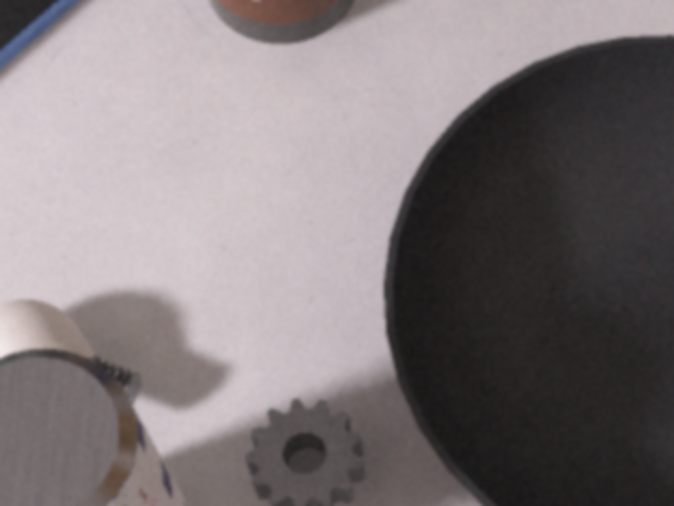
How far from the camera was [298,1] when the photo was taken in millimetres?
606

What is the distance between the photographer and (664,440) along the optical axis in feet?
1.831

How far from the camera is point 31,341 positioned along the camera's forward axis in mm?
550

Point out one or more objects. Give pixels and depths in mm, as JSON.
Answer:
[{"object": "gear", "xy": [296, 438], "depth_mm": 555}]

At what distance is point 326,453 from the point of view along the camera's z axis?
0.560m

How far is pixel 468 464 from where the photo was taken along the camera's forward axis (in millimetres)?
525
